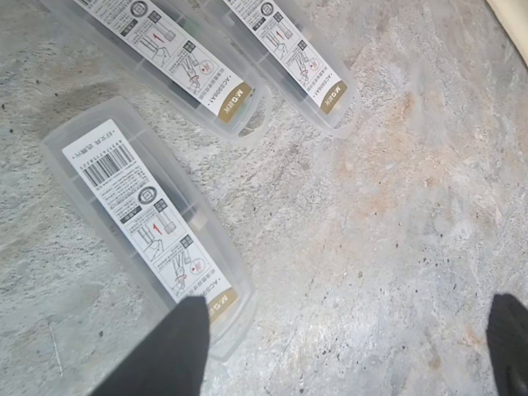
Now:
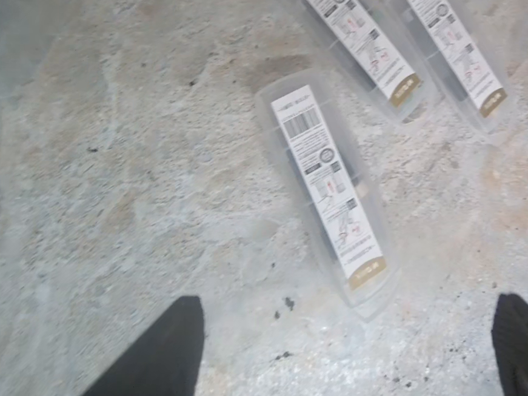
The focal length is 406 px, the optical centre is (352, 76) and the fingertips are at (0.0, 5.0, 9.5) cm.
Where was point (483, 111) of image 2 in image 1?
[324, 108]
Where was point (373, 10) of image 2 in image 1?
[185, 19]
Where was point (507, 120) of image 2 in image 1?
[352, 111]
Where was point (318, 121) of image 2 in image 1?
[130, 159]
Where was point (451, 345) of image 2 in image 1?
[324, 347]
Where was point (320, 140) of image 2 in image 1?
[135, 179]
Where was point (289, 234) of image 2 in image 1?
[117, 293]
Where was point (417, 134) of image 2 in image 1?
[260, 144]
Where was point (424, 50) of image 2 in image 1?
[253, 54]
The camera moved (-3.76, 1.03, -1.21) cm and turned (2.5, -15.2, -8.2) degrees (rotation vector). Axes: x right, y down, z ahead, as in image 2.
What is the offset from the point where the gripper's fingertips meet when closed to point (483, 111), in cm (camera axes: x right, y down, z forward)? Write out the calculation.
Same point in image 1: (324, 108)
Lens distortion: small
With the camera's turn undone = (324, 108) rotated by (-2.5, 15.2, 8.2) degrees = (427, 130)
Parallax in x = 427 - 483 = -56 px
Pixels from centre = 427 - 352 = 75 px
Depth = (focal length · move right - pixels from centre · move ahead) / parallax = (406 · (-3.76) - 75 · (-1.21)) / (-56) = (-1526.56 - (-90.75)) / (-56) = -1435.81 / (-56) = 25.6 cm
Right of the camera = (x - centre x) · depth / focal length = (483 - 352) · 25.6 / 406 = 8.3 cm
Down from the camera = (y - centre y) · depth / focal length = (111 - 76) · 25.6 / 406 = 2.2 cm
From the fingertips = (right, down, depth) - fingertips = (8.3, 2.2, 25.6) - (0.0, 5.0, 9.5) = (8.3, -2.8, 16.1) cm
If I closed now, would that point be between the fingertips? no
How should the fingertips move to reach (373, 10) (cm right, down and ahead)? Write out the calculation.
Same point in image 1: (185, 19)
Lens distortion: small
With the camera's turn undone = (185, 19) rotated by (-2.5, 15.2, 8.2) degrees = (309, 26)
Parallax in x = 309 - 373 = -64 px
Pixels from centre = 309 - 352 = -43 px
Depth = (focal length · move right - pixels from centre · move ahead) / parallax = (406 · (-3.76) - (-43) · (-1.21)) / (-64) = (-1526.56 - 52.03) / (-64) = -1578.59 / (-64) = 24.7 cm
Right of the camera ≈ 1.3 cm
Down from the camera ≈ -3.8 cm
From the fingertips = (right, down, depth) - fingertips = (1.3, -3.8, 24.7) - (0.0, 5.0, 9.5) = (1.3, -8.8, 15.2) cm
If I closed now, would that point be between the fingertips? no
